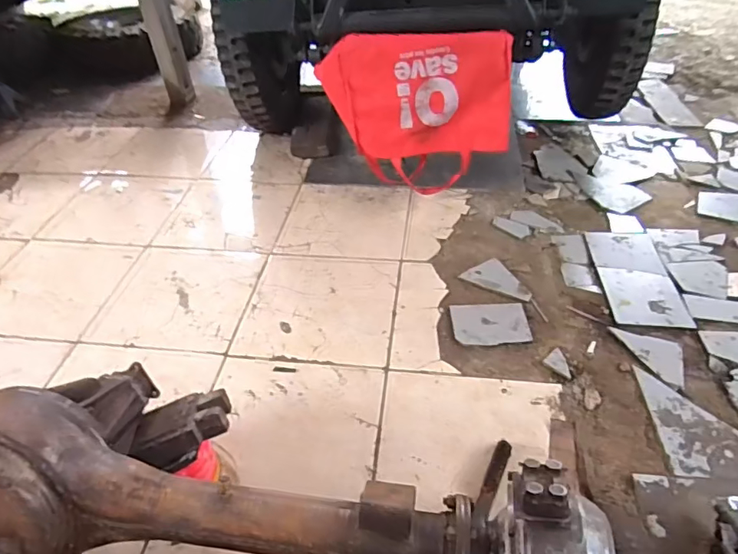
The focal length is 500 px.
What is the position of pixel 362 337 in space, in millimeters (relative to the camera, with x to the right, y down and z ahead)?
(-16, 150, 1257)

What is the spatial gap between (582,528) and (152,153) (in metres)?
1.816

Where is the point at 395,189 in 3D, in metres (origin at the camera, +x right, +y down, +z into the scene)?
(0.086, -0.286, 1.644)

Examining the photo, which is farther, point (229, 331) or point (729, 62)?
point (729, 62)

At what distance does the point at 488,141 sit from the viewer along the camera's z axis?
4.645 ft

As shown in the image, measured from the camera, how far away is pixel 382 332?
4.133 ft

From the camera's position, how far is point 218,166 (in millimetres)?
1947

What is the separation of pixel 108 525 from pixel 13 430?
0.167m

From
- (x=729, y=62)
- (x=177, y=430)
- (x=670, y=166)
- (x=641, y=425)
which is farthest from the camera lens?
(x=729, y=62)

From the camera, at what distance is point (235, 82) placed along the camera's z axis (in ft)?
5.352

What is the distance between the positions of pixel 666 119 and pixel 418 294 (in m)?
1.256

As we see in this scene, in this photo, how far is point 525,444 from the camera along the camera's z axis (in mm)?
1022

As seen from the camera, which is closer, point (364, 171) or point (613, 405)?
point (613, 405)

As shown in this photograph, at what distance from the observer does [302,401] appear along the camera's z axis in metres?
1.129

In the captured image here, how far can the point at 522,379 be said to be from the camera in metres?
1.141

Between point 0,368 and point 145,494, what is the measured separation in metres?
0.801

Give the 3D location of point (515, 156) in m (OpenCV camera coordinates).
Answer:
(0.508, -0.417, 1.753)

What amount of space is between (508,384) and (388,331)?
1.024 feet

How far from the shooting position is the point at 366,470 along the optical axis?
1.003 m

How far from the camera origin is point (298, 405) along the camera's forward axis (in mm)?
1122

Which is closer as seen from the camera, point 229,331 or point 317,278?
point 229,331

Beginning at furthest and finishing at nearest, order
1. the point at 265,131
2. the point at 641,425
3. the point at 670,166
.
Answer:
1. the point at 265,131
2. the point at 670,166
3. the point at 641,425

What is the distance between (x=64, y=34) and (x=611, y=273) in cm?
236.2
